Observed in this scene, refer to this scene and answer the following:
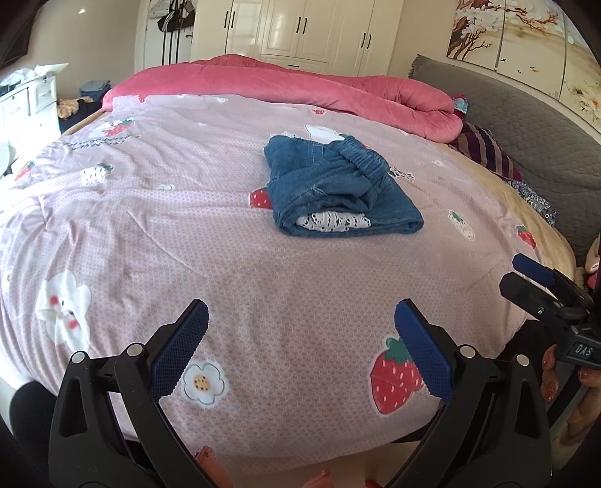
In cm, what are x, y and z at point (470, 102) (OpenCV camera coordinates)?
(121.2, -97.9, 108.7)

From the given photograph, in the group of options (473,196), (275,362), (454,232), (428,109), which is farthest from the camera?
(428,109)

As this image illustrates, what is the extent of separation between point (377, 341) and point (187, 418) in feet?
0.505

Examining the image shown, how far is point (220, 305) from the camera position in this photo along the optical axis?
0.166 meters

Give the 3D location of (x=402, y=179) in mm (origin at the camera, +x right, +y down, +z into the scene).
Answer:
(193, -113, 397)

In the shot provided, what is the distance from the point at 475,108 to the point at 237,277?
1805mm

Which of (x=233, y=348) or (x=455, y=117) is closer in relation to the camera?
(x=233, y=348)

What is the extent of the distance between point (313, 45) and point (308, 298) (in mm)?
2889

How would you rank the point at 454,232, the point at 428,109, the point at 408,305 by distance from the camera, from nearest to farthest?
the point at 408,305 → the point at 454,232 → the point at 428,109

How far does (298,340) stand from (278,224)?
0.371 ft

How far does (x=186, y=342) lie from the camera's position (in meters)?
0.082

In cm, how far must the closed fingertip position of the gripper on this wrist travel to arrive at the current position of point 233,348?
6.4

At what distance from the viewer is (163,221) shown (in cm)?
21.9

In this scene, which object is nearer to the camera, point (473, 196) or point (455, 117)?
point (473, 196)

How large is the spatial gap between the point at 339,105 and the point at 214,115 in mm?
428

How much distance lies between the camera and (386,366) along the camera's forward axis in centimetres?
15.3

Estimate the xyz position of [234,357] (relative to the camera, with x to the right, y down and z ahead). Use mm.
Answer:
(-45, 82, 140)

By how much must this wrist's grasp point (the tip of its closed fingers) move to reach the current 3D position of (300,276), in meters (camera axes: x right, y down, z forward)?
(0.001, -0.003, 0.069)

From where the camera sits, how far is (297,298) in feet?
0.599

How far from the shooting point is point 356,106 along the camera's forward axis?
2.266 feet

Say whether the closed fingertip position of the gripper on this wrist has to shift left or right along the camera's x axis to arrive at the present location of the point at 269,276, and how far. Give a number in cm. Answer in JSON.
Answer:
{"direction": "left", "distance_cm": 2.6}

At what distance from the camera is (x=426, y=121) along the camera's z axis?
840 millimetres

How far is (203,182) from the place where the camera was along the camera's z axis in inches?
11.33

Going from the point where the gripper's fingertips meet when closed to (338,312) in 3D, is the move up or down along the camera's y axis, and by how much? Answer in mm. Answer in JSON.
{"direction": "down", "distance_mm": 24}

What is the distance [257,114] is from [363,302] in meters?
0.517

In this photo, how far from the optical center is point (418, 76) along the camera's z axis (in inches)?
60.63
